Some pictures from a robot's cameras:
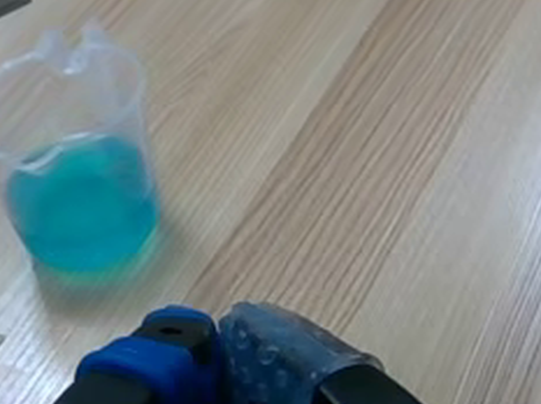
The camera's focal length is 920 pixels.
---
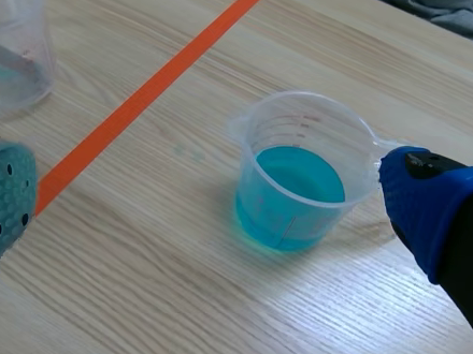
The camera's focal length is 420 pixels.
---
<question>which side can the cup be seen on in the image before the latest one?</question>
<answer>left</answer>
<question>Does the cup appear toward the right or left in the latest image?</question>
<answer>right</answer>
